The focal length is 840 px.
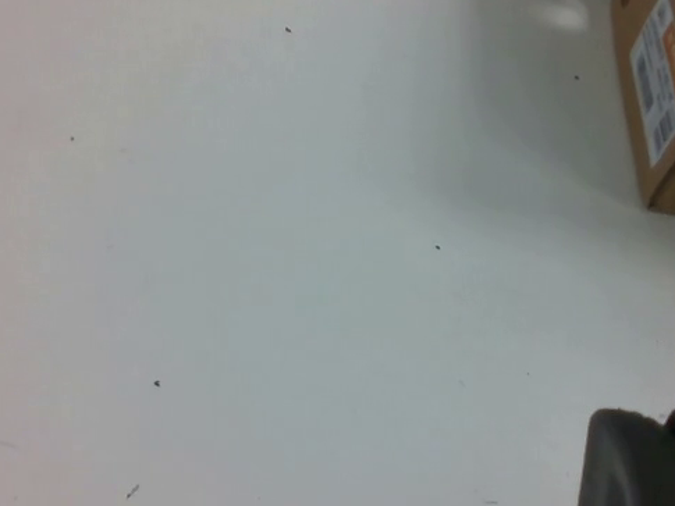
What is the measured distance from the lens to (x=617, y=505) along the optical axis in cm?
8.5

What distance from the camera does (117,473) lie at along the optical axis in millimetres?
351

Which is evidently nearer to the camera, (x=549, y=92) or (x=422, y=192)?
(x=422, y=192)

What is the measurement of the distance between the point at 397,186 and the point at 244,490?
0.653ft

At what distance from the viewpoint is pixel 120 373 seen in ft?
1.244

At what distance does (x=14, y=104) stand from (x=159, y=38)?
3.88 inches

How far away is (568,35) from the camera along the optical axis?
0.593m

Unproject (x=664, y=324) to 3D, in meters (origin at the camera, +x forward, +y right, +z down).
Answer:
(0.451, 0.174, 0.038)

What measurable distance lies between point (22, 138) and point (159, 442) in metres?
0.191

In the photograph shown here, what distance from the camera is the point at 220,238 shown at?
435 millimetres

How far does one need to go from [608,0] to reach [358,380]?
1.253ft

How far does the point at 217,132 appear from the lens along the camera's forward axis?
18.87 inches

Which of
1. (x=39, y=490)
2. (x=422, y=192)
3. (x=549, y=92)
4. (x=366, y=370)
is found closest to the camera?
(x=39, y=490)

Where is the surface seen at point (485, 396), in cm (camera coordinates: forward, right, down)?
(40.4, 7.1, 7.0)

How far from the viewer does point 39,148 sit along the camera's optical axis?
1.477 feet

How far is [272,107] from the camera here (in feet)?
1.638

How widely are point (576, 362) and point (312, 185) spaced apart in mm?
169

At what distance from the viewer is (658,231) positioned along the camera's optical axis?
19.39 inches

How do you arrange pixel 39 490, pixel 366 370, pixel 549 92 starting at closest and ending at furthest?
pixel 39 490 < pixel 366 370 < pixel 549 92

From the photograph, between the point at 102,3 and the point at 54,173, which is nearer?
the point at 54,173

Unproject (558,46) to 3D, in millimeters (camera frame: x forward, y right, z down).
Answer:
(584, 149, -139)

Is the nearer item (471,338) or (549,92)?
(471,338)

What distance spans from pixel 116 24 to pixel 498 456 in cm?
33.8
